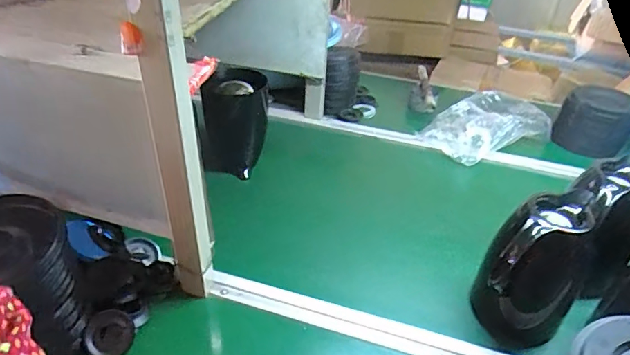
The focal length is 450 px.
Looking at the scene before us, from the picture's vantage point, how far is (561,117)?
110.2cm

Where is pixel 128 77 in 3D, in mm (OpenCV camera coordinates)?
(-216, -116, 523)

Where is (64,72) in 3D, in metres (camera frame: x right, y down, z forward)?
(-0.304, -0.128, 0.548)

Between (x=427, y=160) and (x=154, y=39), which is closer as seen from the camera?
(x=154, y=39)

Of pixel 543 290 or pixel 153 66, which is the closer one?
pixel 153 66

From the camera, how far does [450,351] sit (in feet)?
2.039

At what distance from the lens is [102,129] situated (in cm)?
61.6

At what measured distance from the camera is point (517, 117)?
3.441 ft

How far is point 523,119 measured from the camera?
104.3 centimetres

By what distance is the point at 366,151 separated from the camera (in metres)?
1.068

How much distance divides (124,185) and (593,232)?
66.2 centimetres

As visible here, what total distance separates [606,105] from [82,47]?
1083 mm

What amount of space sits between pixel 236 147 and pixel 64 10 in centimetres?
36.7

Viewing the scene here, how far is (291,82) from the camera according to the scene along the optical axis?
46.71 inches

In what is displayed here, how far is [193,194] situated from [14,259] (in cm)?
21.5

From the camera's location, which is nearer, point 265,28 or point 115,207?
point 115,207

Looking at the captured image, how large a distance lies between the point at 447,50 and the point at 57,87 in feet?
5.084

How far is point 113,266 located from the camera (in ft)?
2.250

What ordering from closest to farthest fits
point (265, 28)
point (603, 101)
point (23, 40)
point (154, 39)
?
point (154, 39) → point (23, 40) → point (265, 28) → point (603, 101)

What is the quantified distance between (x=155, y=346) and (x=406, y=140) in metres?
0.703

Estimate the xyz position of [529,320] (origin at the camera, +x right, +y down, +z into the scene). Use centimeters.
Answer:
(30.5, 20.3, 64.1)

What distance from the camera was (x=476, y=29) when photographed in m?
1.835

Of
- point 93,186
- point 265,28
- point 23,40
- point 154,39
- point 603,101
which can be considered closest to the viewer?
point 154,39
